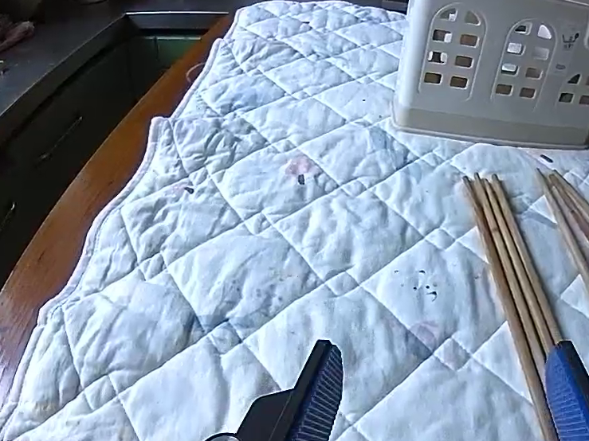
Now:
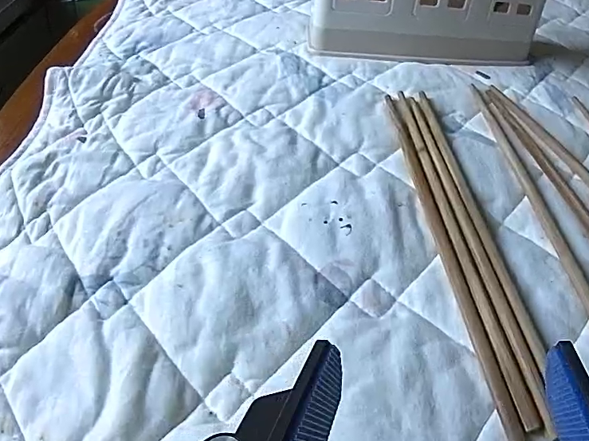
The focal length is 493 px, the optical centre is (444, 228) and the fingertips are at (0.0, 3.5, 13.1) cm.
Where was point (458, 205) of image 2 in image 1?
[524, 279]
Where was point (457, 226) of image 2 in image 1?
[522, 296]
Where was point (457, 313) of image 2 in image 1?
[520, 370]
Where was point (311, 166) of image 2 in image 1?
[401, 238]
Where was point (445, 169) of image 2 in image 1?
[514, 247]
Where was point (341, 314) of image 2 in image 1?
[426, 366]
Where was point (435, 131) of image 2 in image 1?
[506, 213]
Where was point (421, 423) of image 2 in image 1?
out of view
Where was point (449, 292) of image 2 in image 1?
[513, 352]
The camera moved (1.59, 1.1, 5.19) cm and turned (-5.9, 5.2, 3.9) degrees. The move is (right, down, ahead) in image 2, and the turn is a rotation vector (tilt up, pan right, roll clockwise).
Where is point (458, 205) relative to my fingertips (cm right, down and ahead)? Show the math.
Match in image 1: (524, 279)
Lens distortion: small
Without the rotation = (524, 279) rotated by (5.9, -5.2, -3.9) degrees = (480, 224)
Parallax in x = 480 − 458 = 22 px
Pixels from centre = 480 − 444 = 36 px
Depth = (focal length × move right − pixels from centre × move ahead) ÷ parallax = (493 × 1.59 − 36 × 5.19) ÷ 22 = (783.87 − 186.84) ÷ 22 = 597.03 ÷ 22 = 27.1 cm
Right of the camera = (x − centre x) × depth ÷ focal length = (458 − 444) × 27.1 ÷ 493 = 0.8 cm
Down from the camera = (y − centre y) × depth ÷ focal length = (205 − 228) × 27.1 ÷ 493 = -1.3 cm
Offset = (right, down, depth) − fingertips = (0.8, -1.3, 27.1) − (0.0, 3.5, 13.1) = (0.8, -4.8, 14.0) cm
Between the fingers? no
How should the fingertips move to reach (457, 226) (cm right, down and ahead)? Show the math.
Match in image 1: (522, 296)
Lens distortion: too large to triangulate
Estimated depth ≈ 25.3 cm
Right of the camera = (x − centre x) × depth ÷ focal length = (457 − 444) × 25.3 ÷ 493 = 0.7 cm
Down from the camera = (y − centre y) × depth ÷ focal length = (226 − 228) × 25.3 ÷ 493 = -0.1 cm
Offset = (right, down, depth) − fingertips = (0.7, -0.1, 25.3) − (0.0, 3.5, 13.1) = (0.7, -3.6, 12.2) cm
Between the fingers? no
